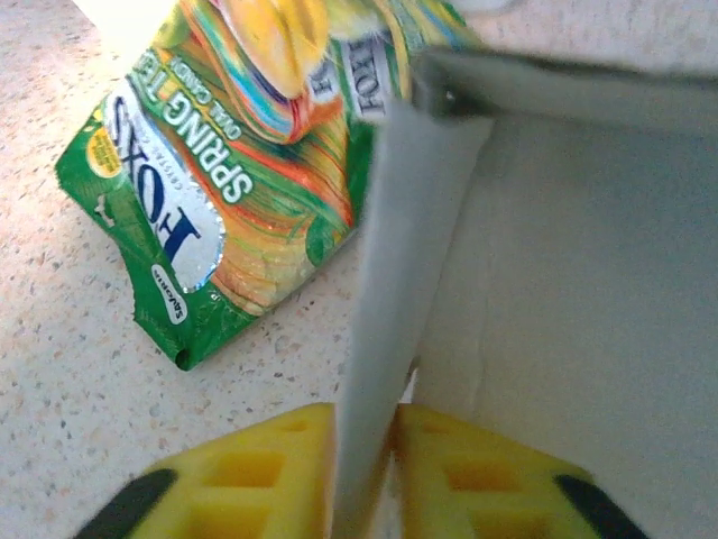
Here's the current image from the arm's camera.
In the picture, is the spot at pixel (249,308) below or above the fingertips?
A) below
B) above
B
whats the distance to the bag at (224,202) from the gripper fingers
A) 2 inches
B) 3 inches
B
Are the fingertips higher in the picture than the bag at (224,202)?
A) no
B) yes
A
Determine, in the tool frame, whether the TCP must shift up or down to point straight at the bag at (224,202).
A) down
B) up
B
